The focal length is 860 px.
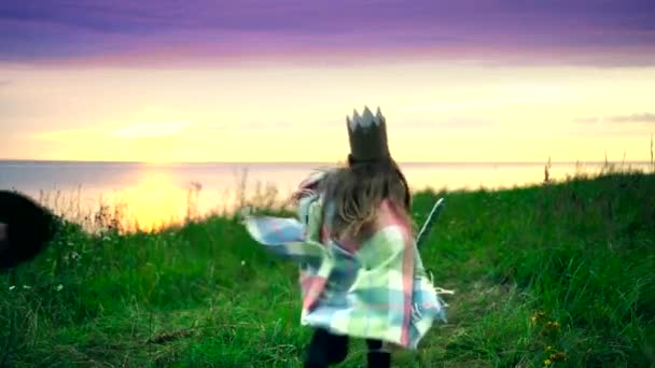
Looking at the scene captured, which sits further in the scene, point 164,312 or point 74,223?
point 74,223

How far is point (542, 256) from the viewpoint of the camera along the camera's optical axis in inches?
253

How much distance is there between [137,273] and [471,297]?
2.92 metres

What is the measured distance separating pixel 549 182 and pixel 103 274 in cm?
445

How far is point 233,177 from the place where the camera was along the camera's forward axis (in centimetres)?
1055

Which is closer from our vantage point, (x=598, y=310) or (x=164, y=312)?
(x=598, y=310)

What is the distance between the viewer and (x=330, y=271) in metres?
3.94

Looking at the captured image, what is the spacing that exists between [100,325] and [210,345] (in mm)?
1170

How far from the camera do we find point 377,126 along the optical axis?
393 centimetres

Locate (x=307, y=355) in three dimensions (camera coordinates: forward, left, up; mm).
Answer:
(4164, 96, -832)

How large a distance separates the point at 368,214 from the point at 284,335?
81.3 inches

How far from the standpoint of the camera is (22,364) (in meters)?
5.32

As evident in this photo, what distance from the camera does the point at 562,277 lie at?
606 centimetres

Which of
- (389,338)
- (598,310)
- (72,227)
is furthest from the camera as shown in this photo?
(72,227)

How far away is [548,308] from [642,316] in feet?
1.95

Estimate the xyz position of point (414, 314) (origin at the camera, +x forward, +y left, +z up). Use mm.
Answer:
(3844, -388, -585)

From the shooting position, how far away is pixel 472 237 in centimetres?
841

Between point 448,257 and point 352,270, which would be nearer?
point 352,270

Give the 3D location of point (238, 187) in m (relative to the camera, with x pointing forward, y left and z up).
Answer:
(10.62, 1.10, -0.05)

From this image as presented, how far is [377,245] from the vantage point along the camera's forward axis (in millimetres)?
3793

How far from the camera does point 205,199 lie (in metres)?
10.5

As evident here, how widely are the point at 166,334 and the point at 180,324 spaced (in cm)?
38

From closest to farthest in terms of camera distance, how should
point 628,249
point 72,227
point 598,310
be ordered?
point 598,310
point 628,249
point 72,227
